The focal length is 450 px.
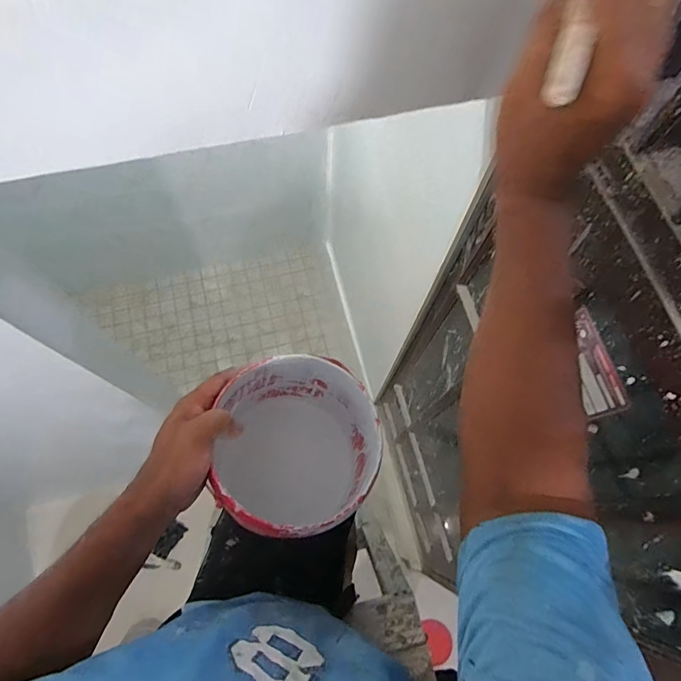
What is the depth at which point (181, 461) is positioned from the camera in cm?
39.2

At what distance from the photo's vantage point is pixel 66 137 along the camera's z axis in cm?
39.2

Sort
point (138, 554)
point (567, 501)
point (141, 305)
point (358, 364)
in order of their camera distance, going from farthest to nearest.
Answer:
point (141, 305), point (358, 364), point (138, 554), point (567, 501)

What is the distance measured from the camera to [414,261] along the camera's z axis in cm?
195.1

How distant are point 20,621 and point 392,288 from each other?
1801mm

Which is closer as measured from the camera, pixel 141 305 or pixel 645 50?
pixel 645 50

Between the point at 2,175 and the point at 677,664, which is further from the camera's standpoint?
the point at 677,664

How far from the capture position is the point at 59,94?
0.35m

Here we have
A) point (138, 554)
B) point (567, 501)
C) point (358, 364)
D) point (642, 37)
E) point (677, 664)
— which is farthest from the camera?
point (358, 364)

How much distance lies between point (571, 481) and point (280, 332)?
2.29m

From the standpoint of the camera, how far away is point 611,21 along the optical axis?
24.7 centimetres

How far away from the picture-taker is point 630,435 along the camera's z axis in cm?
50.6

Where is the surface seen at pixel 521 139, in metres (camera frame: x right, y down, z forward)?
(0.118, -0.131, 0.291)

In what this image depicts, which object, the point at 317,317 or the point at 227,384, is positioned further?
the point at 317,317

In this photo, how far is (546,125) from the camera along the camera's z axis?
278mm

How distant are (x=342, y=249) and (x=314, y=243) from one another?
1.696 feet

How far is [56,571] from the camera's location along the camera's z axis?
14.66 inches

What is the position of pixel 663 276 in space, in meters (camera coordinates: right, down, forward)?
(0.292, -0.058, 0.405)

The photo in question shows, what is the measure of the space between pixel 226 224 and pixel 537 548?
242.7cm

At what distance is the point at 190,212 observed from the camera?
2359 millimetres

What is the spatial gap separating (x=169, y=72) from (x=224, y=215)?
2170mm

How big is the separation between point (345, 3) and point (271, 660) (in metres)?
0.48

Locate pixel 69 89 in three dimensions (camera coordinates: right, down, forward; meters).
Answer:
(-0.214, -0.197, 0.352)
